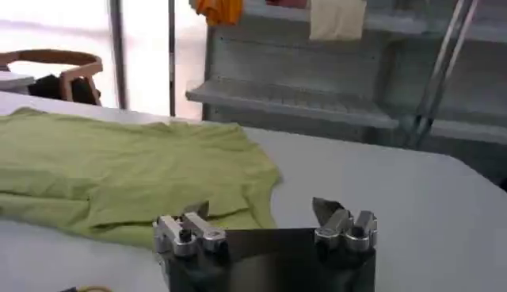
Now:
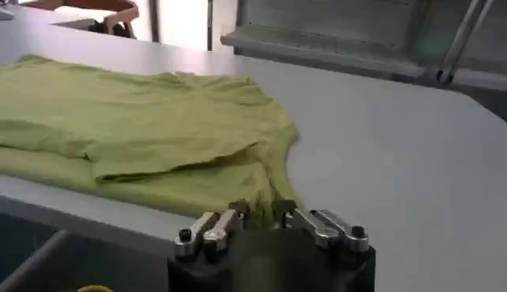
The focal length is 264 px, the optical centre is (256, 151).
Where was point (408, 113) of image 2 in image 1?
[402, 195]
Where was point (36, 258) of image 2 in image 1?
out of view
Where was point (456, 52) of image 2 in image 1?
[429, 105]
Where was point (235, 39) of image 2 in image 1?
[203, 93]
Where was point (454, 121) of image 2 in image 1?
[458, 202]
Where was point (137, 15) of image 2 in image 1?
[100, 69]
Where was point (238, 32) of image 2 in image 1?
[206, 86]
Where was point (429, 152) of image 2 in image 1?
[449, 271]
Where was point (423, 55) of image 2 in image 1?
[394, 105]
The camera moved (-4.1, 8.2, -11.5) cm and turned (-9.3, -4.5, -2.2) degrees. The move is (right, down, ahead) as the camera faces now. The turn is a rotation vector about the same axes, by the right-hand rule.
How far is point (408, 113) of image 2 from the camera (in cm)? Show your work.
Same point in image 1: (402, 195)
Lens distortion: small
With the camera's turn undone = (402, 195) rotated by (9.3, 4.5, 2.2) degrees = (427, 159)
Parallax in y = 159 - 113 = 46 px
Pixels from centre = 159 - 151 = 8 px
Depth = (focal length * move down - pixels from centre * move ahead) / parallax = (264 * 8.2 - 8 * (-11.5)) / 46 = (2164.8 - (-92)) / 46 = 2256.8 / 46 = 49.1 cm
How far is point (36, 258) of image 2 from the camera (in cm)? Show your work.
Same point in image 1: out of view, so can't triangulate
Depth by eye ≈ 84.9 cm
